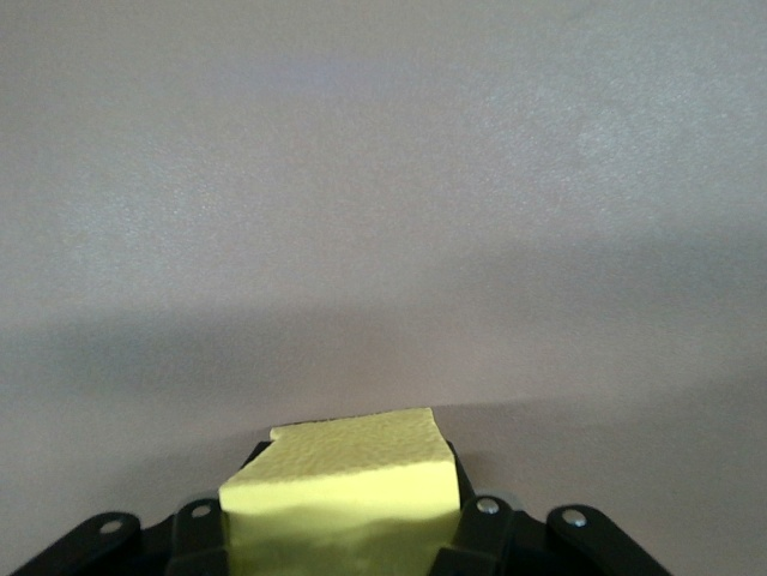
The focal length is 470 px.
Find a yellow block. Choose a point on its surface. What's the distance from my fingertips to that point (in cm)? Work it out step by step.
Where the fingertips would meet: at (355, 459), depth ≈ 16.4 cm
Yellow block: at (348, 495), depth ≈ 11.4 cm
Forward = object depth − fingertip depth = 11.4 − 16.4 = -5.0 cm
Right of the fingertips ≈ 0.1 cm
Down from the fingertips ≈ -0.9 cm
Straight-line distance = √(forward² + right² + down²) = √((-5.0)² + 0.1² + (-0.9)²) = 5.1 cm
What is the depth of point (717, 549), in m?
0.168
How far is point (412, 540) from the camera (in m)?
0.115
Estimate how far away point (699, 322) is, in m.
0.160
